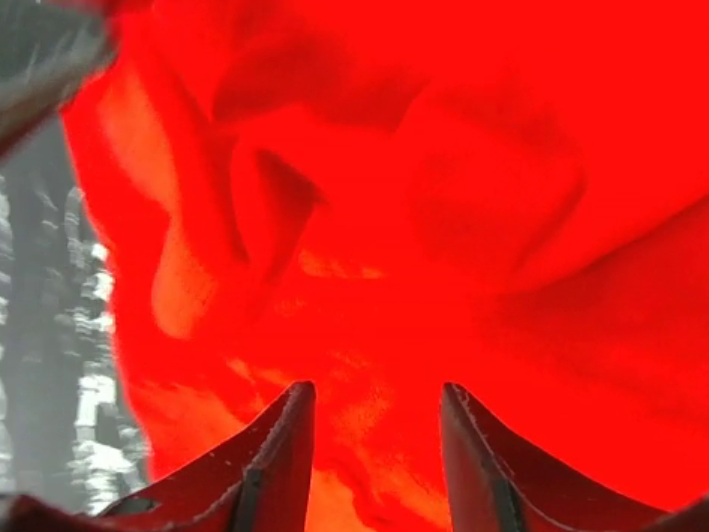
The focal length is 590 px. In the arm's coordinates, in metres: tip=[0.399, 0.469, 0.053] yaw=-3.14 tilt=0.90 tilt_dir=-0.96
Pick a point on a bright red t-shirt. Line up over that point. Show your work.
Bright red t-shirt: at (571, 180)
Where the gripper would land: (438, 371)
Offset right in the picture ≈ 0.039 m
Offset up in the picture ≈ 0.054 m
Picture right, in the arm's axes = (cos(yaw), sin(yaw)) = (cos(-3.14), sin(-3.14)) = (-1.000, -0.002)
Picture up, in the arm's axes = (-sin(yaw), cos(yaw)) = (0.002, -1.000)
Move = offset right × picture right + offset up × picture up = 0.039 × (-1.000, -0.002) + 0.054 × (0.002, -1.000) = (-0.039, -0.054) m
New position = tip + move = (0.399, 0.469) + (-0.039, -0.054) = (0.360, 0.415) m
Distance to move = √((-0.039)² + (-0.054)²) = 0.067 m
Lined up to begin with (within 0.02 m)? 0.067 ≥ 0.02, so no
